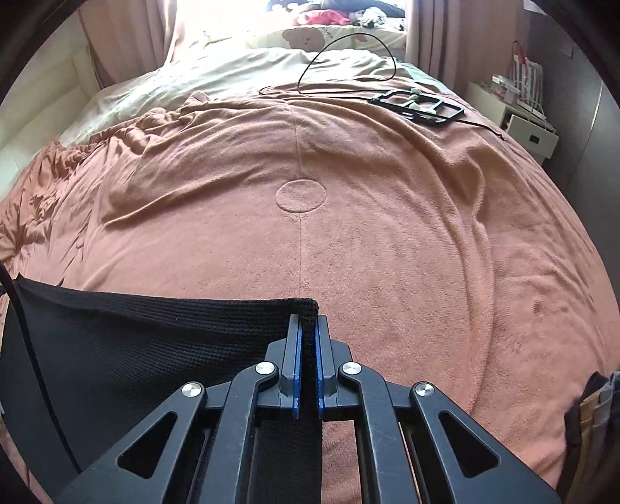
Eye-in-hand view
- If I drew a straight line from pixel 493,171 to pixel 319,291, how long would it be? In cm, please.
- I get 27.5 centimeters.
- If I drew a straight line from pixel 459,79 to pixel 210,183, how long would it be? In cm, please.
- I get 130.4 centimeters.
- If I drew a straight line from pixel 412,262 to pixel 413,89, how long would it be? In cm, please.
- I get 34.7 centimeters.
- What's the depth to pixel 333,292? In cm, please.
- 19.4 centimeters from the camera.
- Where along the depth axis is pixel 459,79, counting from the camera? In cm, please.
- About 78.7 centimeters from the camera.
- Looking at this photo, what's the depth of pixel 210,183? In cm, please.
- Maybe 27.2 centimeters.
